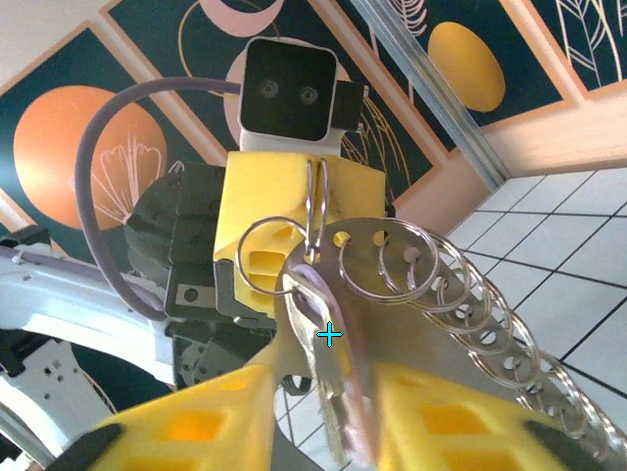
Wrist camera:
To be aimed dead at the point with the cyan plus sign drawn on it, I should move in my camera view up.
